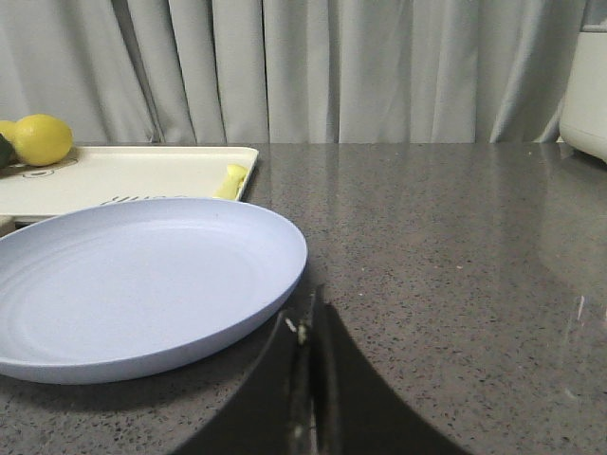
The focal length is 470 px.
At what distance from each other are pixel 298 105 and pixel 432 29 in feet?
0.744

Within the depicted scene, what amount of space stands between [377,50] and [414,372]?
0.560 metres

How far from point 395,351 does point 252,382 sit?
0.663 ft

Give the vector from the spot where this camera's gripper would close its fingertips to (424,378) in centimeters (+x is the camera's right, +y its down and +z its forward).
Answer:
(6.2, 5.3, 12.9)

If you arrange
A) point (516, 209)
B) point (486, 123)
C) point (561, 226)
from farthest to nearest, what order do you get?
point (486, 123) → point (516, 209) → point (561, 226)

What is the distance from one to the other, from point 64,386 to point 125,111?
601mm

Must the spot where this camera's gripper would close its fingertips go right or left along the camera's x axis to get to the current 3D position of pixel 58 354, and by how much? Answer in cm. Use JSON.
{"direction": "left", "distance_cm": 13.8}

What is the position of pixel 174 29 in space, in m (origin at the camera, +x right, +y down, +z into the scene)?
(-0.189, -0.281, 0.709)

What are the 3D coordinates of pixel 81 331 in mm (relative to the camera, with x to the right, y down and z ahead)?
(-132, 69, 283)

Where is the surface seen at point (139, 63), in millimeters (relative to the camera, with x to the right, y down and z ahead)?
(-249, -237, 728)

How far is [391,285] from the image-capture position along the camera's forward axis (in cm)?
33.5

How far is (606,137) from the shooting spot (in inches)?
22.01

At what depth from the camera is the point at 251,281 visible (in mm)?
331

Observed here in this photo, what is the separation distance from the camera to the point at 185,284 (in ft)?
1.085

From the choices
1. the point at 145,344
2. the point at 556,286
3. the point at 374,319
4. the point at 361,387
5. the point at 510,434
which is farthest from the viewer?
the point at 556,286

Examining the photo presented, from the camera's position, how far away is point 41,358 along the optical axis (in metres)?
0.255

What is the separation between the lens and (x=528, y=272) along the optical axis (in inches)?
13.78

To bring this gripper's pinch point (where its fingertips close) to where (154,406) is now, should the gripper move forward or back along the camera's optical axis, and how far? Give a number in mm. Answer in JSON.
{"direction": "forward", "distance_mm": 113}

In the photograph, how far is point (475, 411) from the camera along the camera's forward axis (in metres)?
0.224

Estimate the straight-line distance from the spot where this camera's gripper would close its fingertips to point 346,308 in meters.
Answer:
0.194

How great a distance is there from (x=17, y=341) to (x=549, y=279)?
13.81 inches

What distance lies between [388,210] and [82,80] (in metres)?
0.551

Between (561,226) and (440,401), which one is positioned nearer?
(440,401)

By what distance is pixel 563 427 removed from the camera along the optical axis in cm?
21.5

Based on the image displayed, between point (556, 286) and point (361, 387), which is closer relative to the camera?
point (361, 387)

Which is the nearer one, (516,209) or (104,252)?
(104,252)

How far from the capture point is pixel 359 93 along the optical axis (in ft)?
2.367
